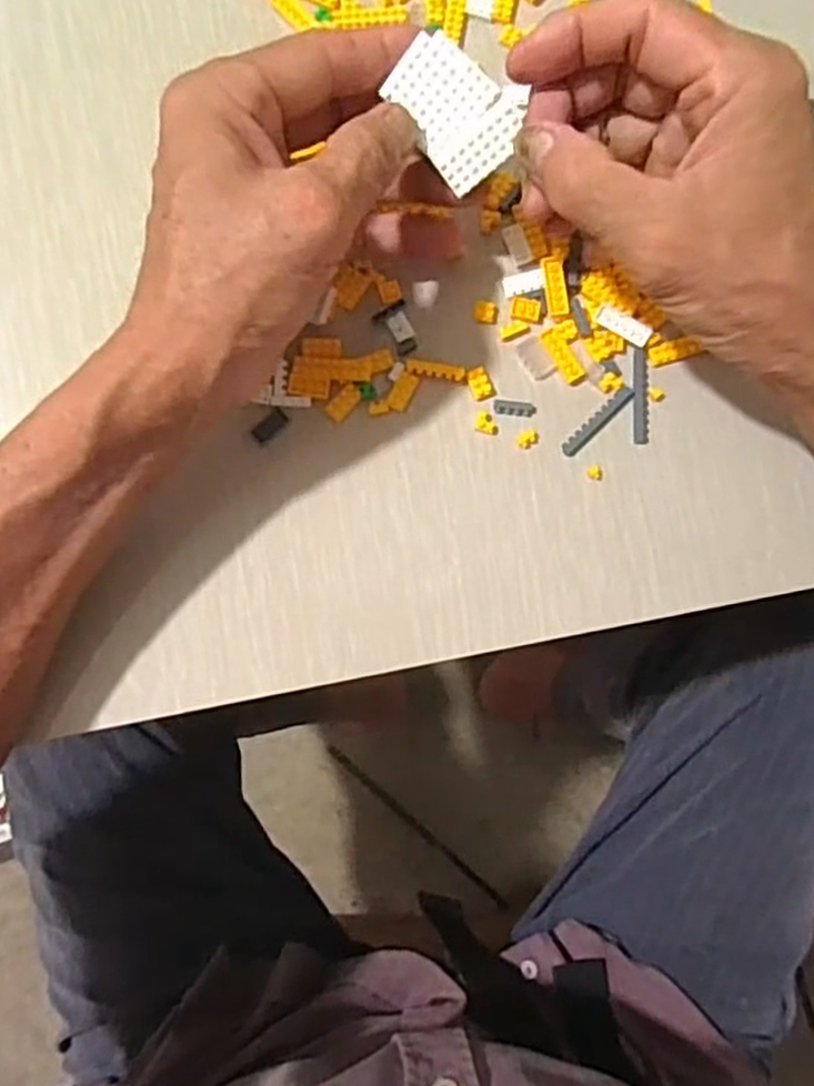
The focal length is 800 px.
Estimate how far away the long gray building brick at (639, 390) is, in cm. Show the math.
Edge pixels: (640, 348), (640, 445)
Actual span ≈ 4.1 cm
Span in the image = 445 - 348 = 97 px
Depth = focal length × actual span / span in the image = 800 × 4.1 / 97 = 33.8 cm
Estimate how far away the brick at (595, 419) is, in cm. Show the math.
Edge pixels: (564, 455), (631, 389)
Actual span ≈ 3.9 cm
Span in the image = √((631 - 564)² + (455 - 389)²) = 94 px
Depth = focal length × actual span / span in the image = 800 × 3.9 / 94 = 33.2 cm
